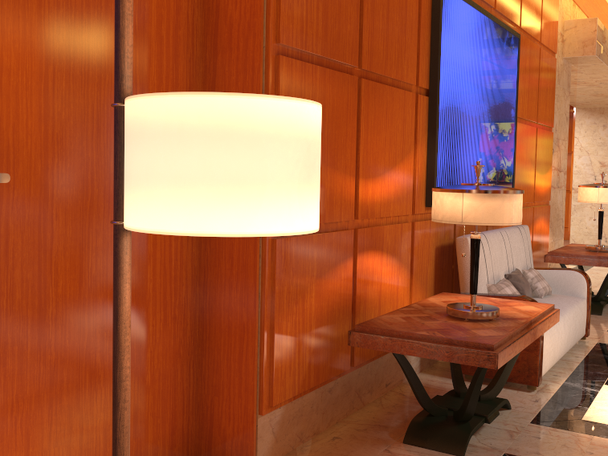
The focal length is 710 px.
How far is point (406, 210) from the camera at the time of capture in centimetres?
436

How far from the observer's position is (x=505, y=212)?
136 inches

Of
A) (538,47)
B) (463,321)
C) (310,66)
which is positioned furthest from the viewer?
(538,47)

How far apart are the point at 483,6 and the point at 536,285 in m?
2.21

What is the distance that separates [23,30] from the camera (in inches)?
93.7

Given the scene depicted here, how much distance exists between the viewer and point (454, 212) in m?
3.49

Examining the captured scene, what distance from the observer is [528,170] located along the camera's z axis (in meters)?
6.96

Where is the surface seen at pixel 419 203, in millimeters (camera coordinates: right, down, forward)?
(738, -157, 4551)

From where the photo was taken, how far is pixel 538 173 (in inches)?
288

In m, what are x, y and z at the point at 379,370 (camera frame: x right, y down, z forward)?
(0.45, 0.85, 4.28)

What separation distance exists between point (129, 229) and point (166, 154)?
5.3 inches

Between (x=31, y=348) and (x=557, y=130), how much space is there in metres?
7.09

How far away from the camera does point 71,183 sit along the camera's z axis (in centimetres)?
260

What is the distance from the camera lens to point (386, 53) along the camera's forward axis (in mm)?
3996

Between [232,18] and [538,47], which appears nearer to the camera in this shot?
[232,18]

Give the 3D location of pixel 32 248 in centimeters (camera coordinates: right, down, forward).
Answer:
(-94, 7, 247)

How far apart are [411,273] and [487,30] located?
6.94ft

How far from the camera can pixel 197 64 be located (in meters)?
3.16

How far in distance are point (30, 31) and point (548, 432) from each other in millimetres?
3130

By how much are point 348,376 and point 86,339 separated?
65.5 inches

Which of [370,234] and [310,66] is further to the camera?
[370,234]

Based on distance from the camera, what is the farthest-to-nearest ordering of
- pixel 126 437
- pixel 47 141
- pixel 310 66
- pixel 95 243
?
pixel 310 66, pixel 95 243, pixel 47 141, pixel 126 437

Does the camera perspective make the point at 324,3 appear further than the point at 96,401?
Yes
